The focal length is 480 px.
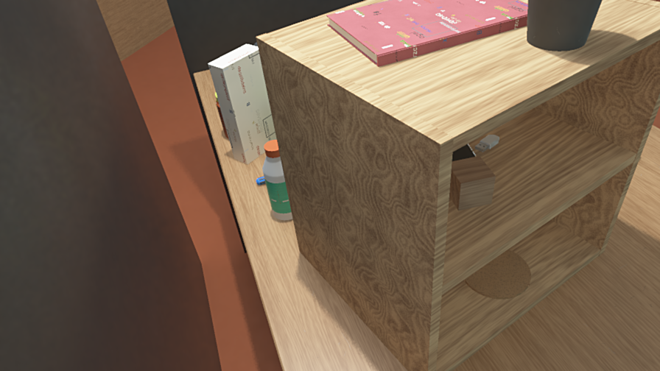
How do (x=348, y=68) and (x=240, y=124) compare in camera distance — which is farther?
(x=240, y=124)

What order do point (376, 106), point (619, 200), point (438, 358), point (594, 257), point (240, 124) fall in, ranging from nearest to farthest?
point (376, 106), point (438, 358), point (619, 200), point (594, 257), point (240, 124)

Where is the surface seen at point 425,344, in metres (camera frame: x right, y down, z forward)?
(0.098, 0.163, 0.488)

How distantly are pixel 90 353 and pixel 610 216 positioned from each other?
626mm

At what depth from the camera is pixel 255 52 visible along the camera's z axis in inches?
33.03

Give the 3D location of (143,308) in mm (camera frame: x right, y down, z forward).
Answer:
(-271, 178, 690)

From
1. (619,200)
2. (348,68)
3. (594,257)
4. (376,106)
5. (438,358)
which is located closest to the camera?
(376,106)

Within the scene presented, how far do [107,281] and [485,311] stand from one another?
462 millimetres

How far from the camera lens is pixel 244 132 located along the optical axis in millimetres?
882

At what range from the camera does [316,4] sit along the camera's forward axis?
127.9 centimetres

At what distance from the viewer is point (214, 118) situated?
107.1cm

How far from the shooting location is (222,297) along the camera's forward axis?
156.3 cm

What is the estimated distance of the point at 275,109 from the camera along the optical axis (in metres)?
0.56

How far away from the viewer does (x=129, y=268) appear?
680 mm

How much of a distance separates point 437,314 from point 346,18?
1.032 ft

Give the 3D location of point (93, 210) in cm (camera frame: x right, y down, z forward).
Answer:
(-29.4, 3.1, 59.1)

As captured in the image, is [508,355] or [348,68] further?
[508,355]

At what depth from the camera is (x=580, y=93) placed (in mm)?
582

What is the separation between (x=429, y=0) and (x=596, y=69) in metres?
0.20

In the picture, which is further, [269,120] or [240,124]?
[269,120]

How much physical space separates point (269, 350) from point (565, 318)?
98.1cm

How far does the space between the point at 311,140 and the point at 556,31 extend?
25.1 cm

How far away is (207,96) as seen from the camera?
45.65 inches
